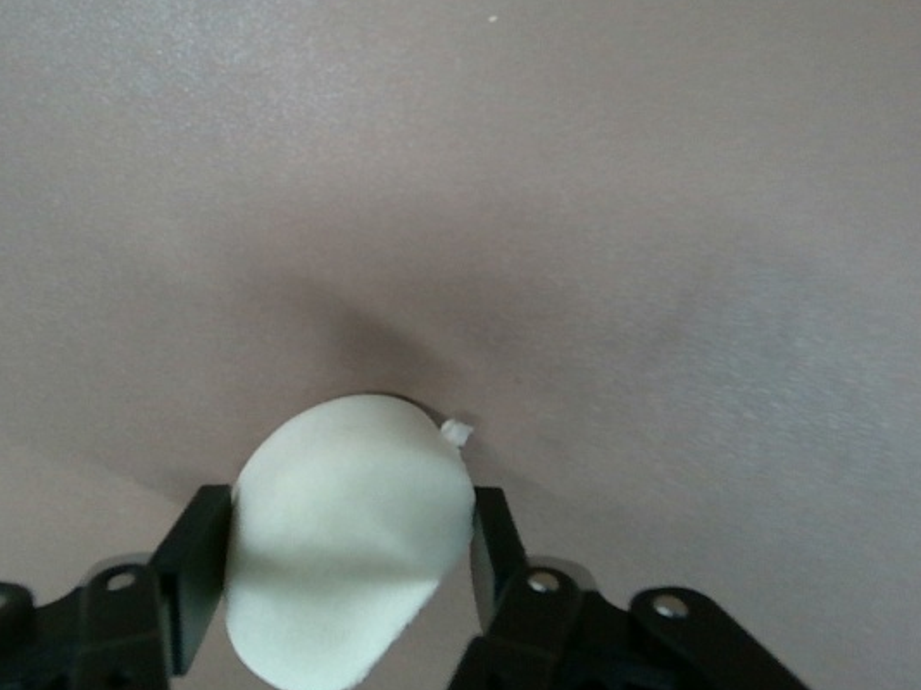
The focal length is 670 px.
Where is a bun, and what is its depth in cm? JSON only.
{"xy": [342, 544], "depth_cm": 13.4}
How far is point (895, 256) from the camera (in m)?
0.157
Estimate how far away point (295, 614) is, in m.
0.134
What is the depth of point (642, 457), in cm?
16.8
